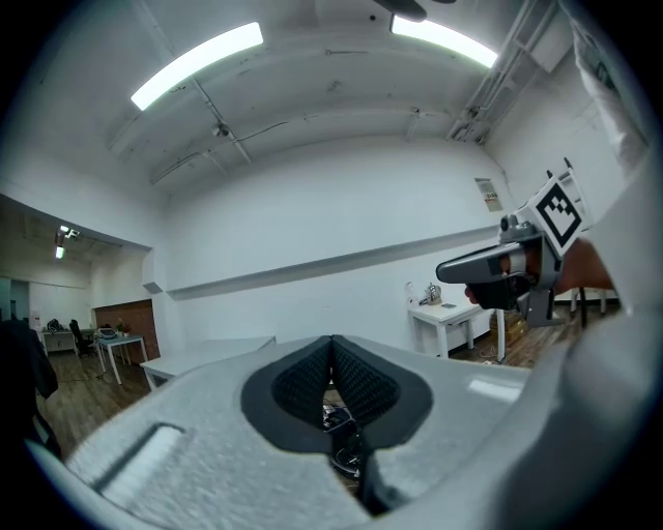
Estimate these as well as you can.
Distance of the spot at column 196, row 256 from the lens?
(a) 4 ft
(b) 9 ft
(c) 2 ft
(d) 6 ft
d
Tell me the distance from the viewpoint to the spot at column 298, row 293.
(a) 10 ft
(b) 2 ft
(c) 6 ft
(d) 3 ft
c
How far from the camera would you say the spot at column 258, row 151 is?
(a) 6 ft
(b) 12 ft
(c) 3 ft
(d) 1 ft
a
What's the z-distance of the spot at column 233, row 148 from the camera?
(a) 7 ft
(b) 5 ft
b
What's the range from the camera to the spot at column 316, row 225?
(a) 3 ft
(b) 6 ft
b
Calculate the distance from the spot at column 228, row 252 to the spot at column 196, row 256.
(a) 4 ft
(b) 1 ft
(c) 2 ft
c
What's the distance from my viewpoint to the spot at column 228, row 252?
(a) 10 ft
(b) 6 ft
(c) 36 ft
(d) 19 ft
b
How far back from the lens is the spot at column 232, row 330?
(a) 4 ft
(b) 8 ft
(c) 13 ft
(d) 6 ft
d
